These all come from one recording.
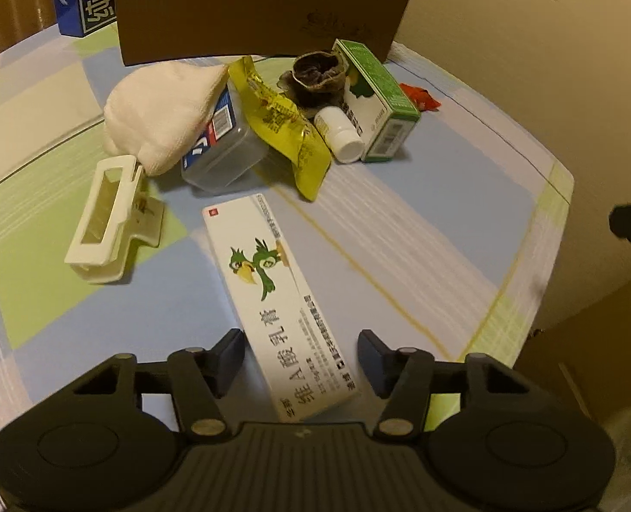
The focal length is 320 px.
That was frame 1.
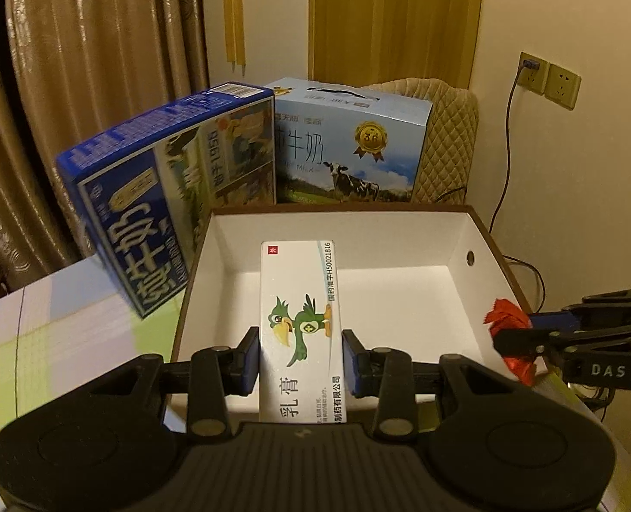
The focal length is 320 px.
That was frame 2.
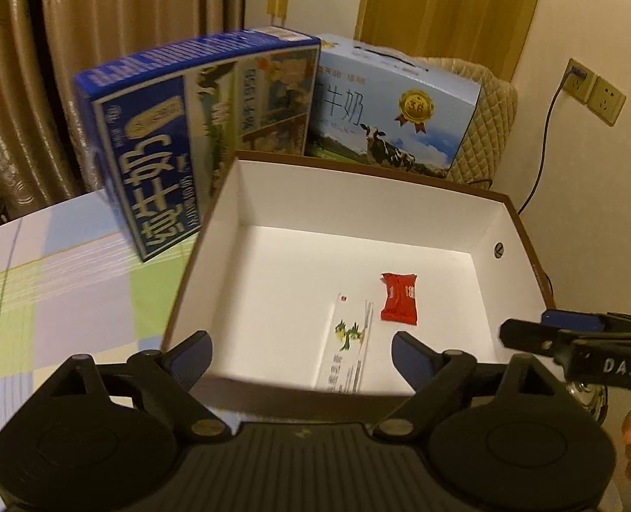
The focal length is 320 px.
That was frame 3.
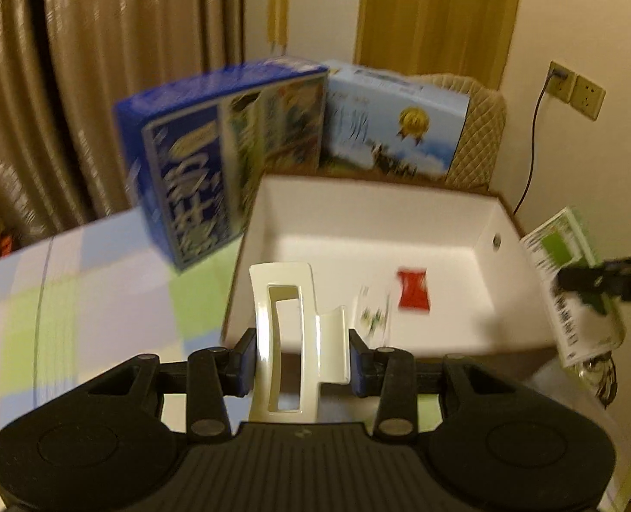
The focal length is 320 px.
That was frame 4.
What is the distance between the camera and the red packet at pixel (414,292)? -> 0.402 m
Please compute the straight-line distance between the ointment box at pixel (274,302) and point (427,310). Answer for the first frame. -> 0.106 m
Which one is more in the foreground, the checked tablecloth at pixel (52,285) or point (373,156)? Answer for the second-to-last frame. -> the checked tablecloth at pixel (52,285)
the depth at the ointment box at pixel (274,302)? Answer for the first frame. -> 0.150 m
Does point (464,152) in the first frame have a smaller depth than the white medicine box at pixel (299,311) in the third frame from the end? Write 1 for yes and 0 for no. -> 0
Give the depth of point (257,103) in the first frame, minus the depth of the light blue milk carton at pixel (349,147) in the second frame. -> -0.265 m
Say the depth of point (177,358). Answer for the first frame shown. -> 0.093 m
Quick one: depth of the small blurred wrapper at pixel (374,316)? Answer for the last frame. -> 0.360 m
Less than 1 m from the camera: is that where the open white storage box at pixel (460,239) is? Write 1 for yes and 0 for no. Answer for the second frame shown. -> 1
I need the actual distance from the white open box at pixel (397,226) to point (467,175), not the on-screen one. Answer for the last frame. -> 0.484 m
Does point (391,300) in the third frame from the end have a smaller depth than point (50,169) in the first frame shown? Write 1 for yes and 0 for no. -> 0
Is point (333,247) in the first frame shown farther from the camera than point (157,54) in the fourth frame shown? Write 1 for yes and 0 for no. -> 0
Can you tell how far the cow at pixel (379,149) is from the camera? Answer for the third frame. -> 0.440 m
